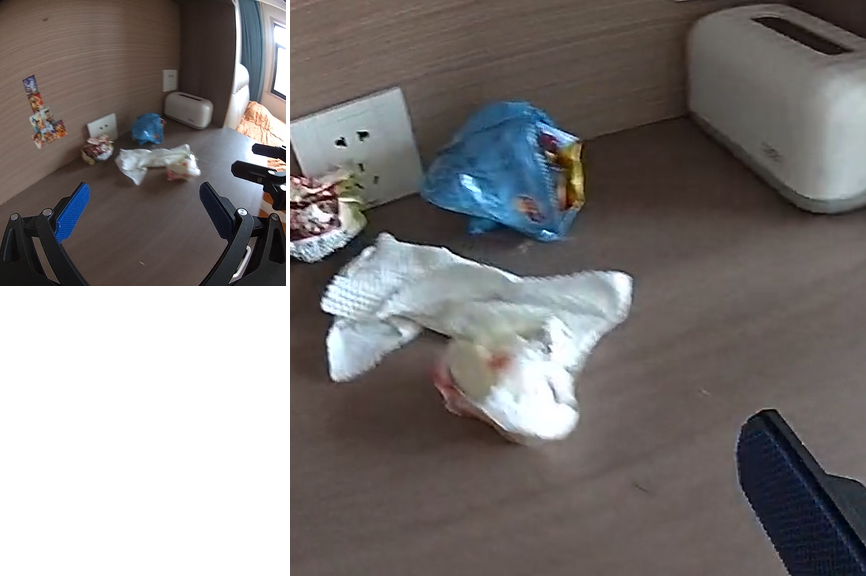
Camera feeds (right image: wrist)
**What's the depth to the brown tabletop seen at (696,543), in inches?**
7.9in.

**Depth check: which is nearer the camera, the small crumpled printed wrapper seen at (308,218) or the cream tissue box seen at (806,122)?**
The cream tissue box.

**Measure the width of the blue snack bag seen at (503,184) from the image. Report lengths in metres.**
0.089m.

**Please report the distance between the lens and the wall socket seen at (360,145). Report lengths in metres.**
0.406m.

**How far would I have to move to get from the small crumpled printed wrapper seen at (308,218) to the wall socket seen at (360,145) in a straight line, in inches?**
2.8in.

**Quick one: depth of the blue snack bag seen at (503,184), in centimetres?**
33.8cm.

